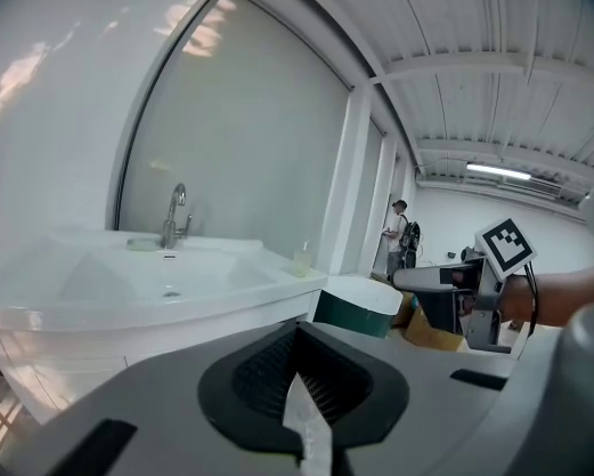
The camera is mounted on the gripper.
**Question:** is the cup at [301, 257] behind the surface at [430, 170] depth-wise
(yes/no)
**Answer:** No

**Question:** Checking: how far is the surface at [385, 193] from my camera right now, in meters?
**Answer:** 2.27 meters

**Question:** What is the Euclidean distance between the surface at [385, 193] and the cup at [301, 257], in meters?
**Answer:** 2.17 meters

